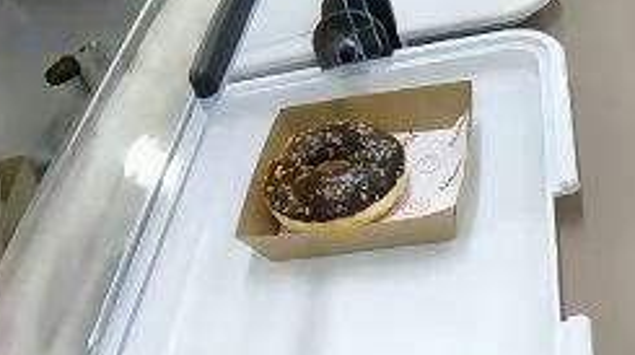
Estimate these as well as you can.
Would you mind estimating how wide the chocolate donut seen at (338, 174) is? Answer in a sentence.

The physical width of the chocolate donut seen at (338, 174) comes out to 3.7 inches.

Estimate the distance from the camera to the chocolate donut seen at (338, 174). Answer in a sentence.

Relative to the camera, the chocolate donut seen at (338, 174) sits at a depth of 23.1 inches.

